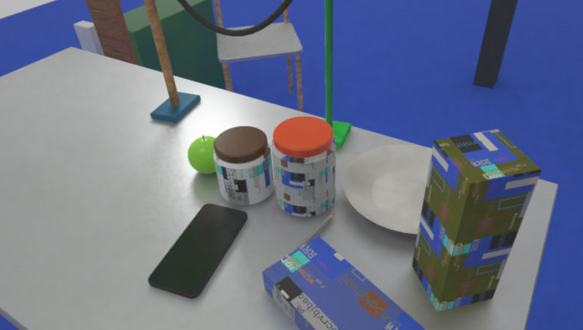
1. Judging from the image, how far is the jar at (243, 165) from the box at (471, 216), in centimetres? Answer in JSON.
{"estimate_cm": 31.8}
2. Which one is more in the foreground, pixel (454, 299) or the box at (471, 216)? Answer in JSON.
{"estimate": "box at (471, 216)"}
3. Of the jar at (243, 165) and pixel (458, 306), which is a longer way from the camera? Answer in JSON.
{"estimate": "jar at (243, 165)"}
